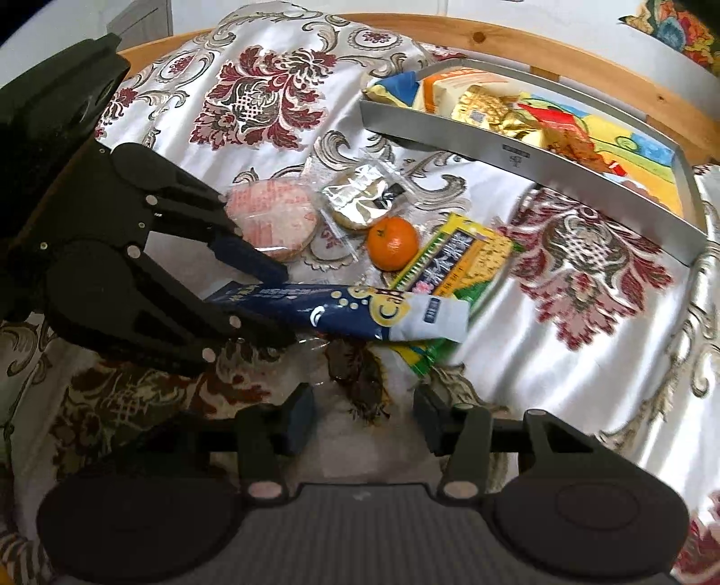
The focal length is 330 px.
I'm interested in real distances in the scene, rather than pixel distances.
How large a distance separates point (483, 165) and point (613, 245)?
128 mm

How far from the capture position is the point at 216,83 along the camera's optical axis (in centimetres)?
28.1

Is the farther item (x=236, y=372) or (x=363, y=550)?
(x=236, y=372)

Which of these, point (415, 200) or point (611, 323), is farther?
point (415, 200)

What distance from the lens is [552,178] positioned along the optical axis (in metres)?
0.22

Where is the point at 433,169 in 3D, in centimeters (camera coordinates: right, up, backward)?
(5.8, 12.0, -26.0)

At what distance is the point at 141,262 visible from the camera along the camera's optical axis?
0.12 metres

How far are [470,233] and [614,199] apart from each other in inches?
5.11

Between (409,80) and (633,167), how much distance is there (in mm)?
279

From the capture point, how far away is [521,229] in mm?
213

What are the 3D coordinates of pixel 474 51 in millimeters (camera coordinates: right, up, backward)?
(165, 389, -365)

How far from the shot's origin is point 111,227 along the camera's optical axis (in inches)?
4.55

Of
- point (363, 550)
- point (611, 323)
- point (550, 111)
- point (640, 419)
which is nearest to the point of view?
point (363, 550)

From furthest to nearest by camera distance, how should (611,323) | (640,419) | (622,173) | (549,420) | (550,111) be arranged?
1. (550,111)
2. (622,173)
3. (611,323)
4. (640,419)
5. (549,420)

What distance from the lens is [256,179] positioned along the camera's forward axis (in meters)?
0.26

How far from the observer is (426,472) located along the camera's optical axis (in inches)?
4.78

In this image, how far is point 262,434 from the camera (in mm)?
79

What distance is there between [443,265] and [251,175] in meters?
0.18

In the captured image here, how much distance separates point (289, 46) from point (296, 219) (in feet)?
0.87

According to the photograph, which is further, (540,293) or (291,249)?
(291,249)

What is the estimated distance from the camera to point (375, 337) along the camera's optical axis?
0.17 metres

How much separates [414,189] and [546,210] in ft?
0.34

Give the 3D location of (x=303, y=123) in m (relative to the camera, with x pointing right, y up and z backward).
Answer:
(-0.062, 0.192, -0.296)
